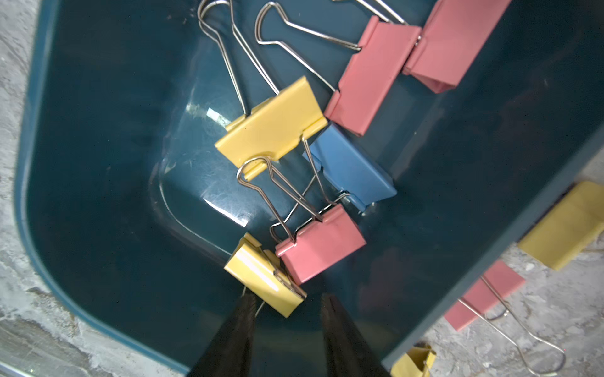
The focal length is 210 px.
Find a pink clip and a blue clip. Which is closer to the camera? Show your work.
Pink clip: pixel (462, 21), depth ≈ 9.6 cm
Blue clip: pixel (351, 172), depth ≈ 11.9 cm
Comparison: 9.6 < 11.9
Answer: pink clip
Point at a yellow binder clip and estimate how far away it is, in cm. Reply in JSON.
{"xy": [265, 132], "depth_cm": 10.2}
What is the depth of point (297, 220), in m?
0.14
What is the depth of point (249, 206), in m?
0.14
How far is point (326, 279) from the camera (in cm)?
14.0
